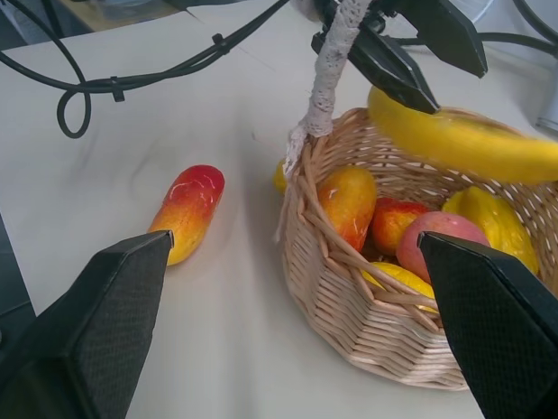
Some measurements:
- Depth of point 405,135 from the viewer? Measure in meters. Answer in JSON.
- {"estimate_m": 0.233}
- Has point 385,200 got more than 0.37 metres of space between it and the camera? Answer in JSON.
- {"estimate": false}
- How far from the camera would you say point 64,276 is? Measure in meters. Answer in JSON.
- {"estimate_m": 0.274}
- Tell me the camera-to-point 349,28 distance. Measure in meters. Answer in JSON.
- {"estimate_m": 0.180}
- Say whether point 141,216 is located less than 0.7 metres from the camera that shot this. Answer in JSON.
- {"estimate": true}
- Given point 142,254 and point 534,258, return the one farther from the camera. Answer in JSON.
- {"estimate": "point 534,258"}
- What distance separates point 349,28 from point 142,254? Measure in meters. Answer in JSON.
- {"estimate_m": 0.157}
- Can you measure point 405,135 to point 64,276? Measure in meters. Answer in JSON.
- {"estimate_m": 0.272}
